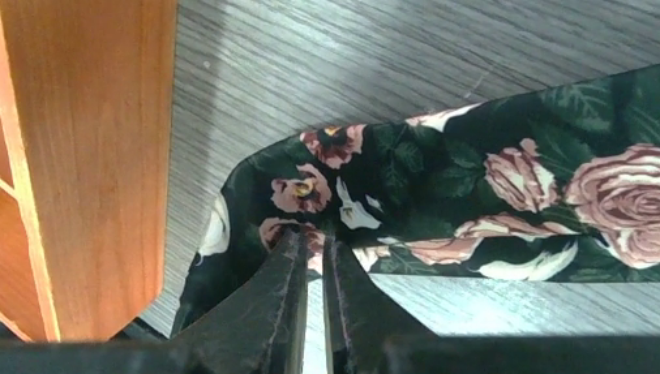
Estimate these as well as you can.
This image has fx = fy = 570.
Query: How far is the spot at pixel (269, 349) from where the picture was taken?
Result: 3 in
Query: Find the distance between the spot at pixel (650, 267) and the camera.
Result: 4 in
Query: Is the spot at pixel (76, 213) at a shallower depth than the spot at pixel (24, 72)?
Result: no
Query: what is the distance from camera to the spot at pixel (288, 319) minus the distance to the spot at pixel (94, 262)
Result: -3 in
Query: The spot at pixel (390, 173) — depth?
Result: 5 in
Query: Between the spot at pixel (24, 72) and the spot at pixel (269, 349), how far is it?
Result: 3 in
